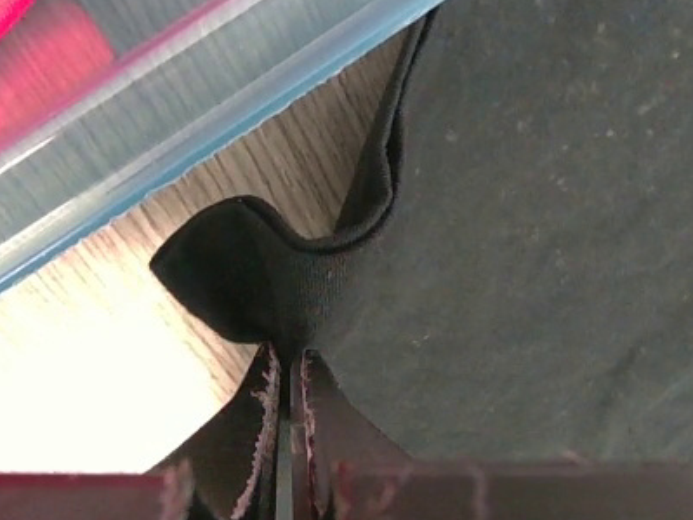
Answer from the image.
By my estimate, the spot at pixel (216, 108) is 0.088 metres from the camera.
In the comparison between the spot at pixel (58, 235) and the spot at pixel (442, 213), the closer to the camera is the spot at pixel (58, 235).
The estimated distance from the spot at pixel (454, 115) to the spot at pixel (179, 366) is 0.101 metres.
Of the spot at pixel (120, 115) and the spot at pixel (179, 366), the one in front from the camera's view is the spot at pixel (120, 115).
The distance between the lens and the spot at pixel (454, 115) is 0.188 metres.
In camera coordinates, the spot at pixel (21, 346) has a depth of 0.164 metres.
